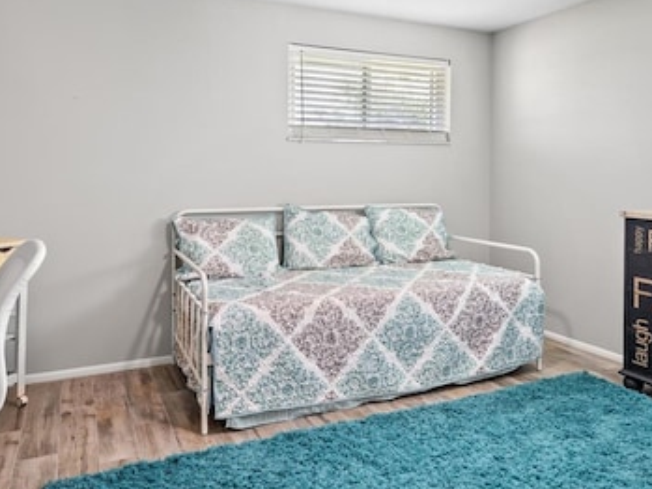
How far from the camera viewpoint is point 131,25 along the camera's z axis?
3.20 meters

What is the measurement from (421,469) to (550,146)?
261 centimetres

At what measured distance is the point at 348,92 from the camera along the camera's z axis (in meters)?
3.83

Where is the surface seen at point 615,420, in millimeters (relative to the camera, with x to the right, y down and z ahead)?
(1314, 794, 2566)

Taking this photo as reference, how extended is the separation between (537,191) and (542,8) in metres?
1.26

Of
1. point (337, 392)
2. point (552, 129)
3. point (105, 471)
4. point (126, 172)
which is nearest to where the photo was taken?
point (105, 471)

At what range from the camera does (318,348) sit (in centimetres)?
268

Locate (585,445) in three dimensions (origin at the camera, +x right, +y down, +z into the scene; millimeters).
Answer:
(1074, 824, 2345)

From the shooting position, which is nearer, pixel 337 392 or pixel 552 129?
pixel 337 392

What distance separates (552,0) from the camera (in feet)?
11.5

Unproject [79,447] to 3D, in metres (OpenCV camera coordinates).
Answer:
(-1.04, 0.85, 2.39)

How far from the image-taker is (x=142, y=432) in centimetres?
254

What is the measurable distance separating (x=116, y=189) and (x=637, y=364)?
3.02 m

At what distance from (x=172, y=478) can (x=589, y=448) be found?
165 centimetres

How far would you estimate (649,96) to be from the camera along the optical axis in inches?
126

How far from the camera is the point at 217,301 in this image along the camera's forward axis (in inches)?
103

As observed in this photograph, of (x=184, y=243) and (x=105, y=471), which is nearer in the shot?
(x=105, y=471)

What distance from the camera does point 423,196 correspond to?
4.16m

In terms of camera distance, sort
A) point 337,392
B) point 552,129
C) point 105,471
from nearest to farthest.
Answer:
point 105,471
point 337,392
point 552,129

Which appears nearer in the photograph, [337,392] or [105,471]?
[105,471]

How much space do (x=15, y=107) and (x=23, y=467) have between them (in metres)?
1.88

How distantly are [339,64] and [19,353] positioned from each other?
103 inches

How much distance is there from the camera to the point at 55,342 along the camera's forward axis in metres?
3.18
